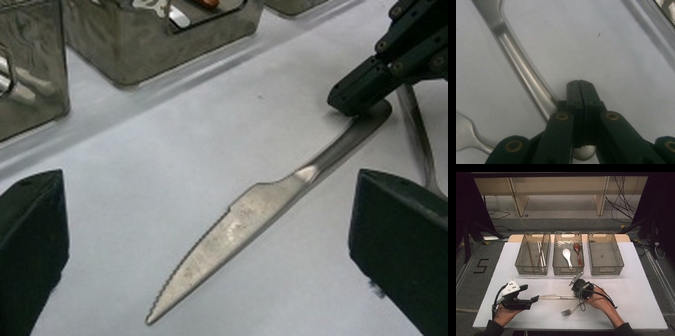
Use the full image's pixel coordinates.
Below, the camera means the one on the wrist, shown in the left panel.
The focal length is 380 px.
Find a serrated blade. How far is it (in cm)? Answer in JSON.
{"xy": [220, 246], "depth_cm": 18.6}
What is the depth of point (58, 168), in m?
0.208
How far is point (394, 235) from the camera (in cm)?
8.0
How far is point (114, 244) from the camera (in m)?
0.181
